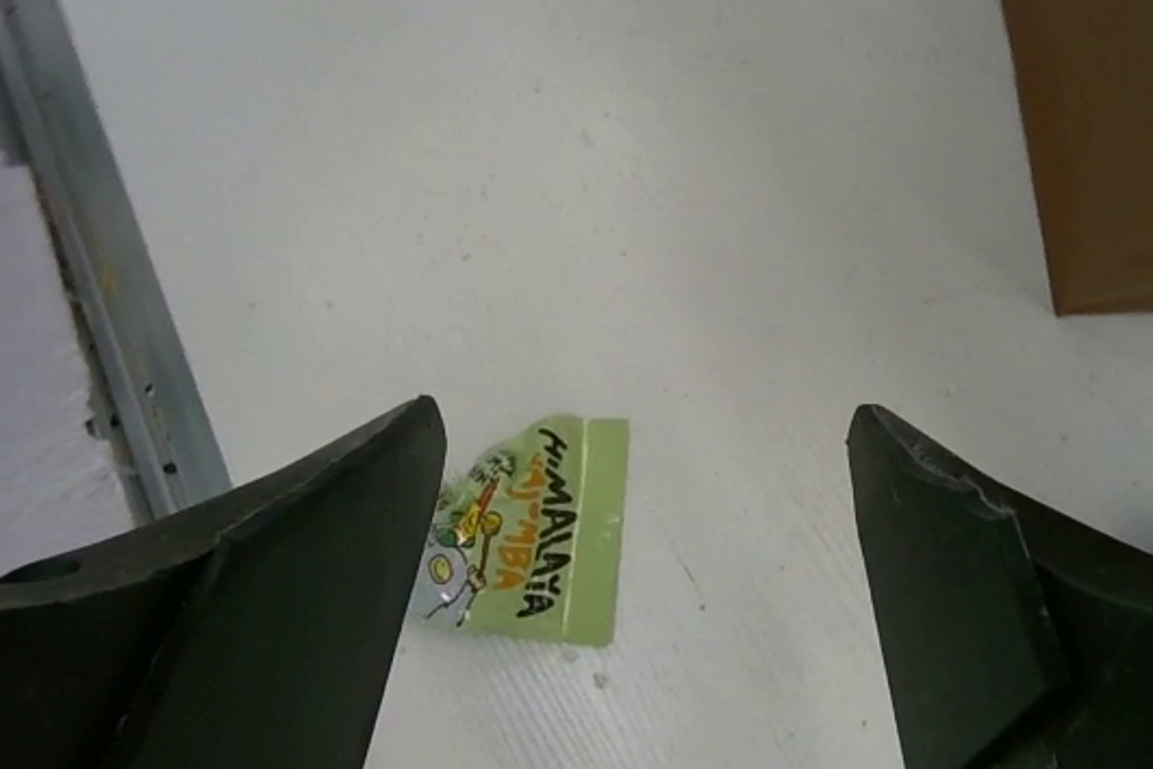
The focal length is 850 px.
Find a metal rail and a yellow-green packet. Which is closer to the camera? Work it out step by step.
Metal rail: pixel (105, 296), depth ≈ 40.7 cm
Yellow-green packet: pixel (526, 524), depth ≈ 32.8 cm
Comparison: 32.8 < 40.7
Answer: yellow-green packet
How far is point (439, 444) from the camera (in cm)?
15.1
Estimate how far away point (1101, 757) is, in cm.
6.3
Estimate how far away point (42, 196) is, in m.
0.423
